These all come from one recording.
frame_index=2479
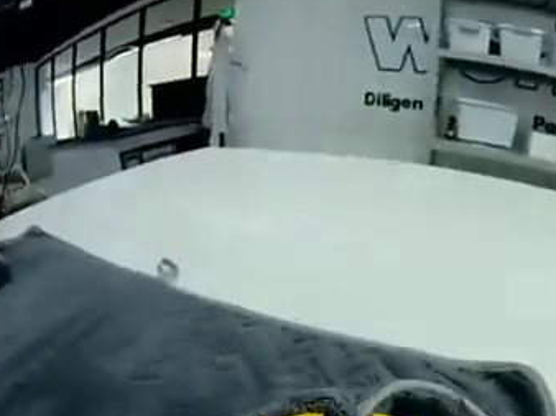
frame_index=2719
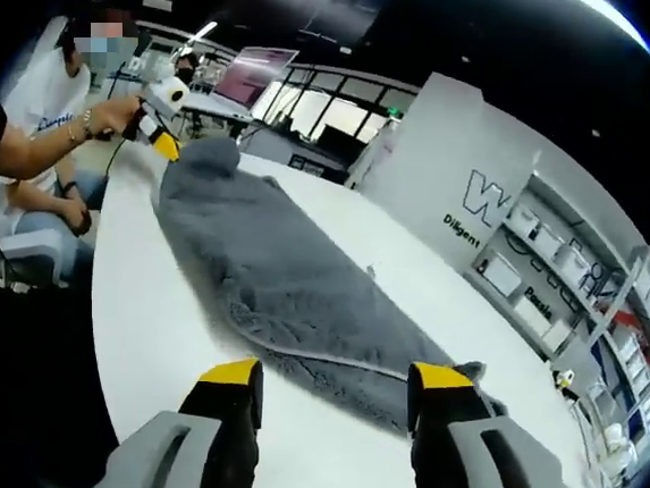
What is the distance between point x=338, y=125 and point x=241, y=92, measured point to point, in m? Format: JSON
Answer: {"value_m": 3.991}
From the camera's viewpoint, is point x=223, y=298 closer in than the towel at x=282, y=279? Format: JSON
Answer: {"value": true}
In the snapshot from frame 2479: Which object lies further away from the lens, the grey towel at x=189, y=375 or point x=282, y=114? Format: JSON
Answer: {"value": "point x=282, y=114"}
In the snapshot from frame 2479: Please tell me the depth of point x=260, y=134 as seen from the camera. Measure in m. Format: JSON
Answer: {"value_m": 2.927}
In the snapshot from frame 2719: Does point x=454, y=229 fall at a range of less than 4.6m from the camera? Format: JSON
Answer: {"value": true}
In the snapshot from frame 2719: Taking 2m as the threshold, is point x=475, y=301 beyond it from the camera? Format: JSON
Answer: {"value": false}
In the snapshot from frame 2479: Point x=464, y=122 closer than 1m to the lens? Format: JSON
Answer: {"value": false}
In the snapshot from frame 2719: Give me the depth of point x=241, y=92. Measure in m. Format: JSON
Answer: {"value_m": 0.610}
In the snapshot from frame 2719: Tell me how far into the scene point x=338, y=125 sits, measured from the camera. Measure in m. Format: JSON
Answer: {"value_m": 4.150}
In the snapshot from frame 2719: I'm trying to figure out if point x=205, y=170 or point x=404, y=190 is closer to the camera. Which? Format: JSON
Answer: {"value": "point x=205, y=170"}
